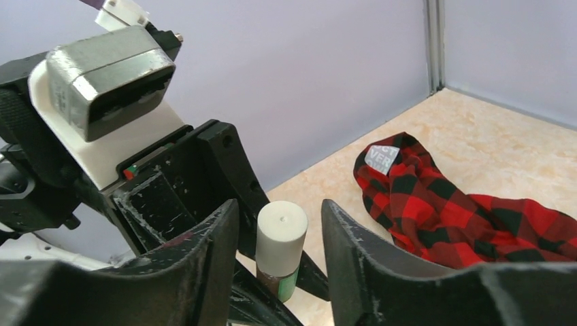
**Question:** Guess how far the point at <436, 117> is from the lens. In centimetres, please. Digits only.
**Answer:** 69.1

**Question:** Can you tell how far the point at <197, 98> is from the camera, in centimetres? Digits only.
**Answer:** 59.3

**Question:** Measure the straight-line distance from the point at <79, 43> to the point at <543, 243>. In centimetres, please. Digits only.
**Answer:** 48.8

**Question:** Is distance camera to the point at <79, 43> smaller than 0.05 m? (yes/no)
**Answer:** No

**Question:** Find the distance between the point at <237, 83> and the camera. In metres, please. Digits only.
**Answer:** 0.610

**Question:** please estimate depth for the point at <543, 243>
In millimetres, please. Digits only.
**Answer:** 360

